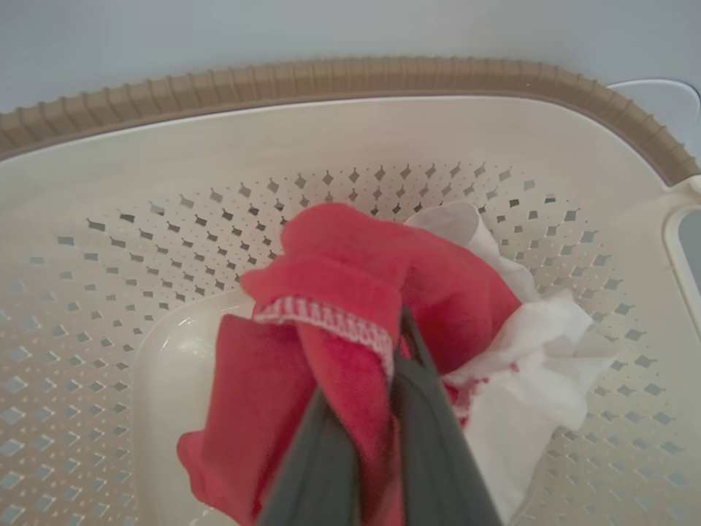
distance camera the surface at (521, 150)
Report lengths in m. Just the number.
0.14

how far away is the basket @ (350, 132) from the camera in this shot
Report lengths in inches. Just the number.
6

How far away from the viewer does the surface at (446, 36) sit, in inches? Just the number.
5

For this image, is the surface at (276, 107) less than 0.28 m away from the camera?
Yes.

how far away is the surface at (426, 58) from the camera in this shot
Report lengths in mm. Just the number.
126

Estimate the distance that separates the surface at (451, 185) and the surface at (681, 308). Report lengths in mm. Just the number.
99

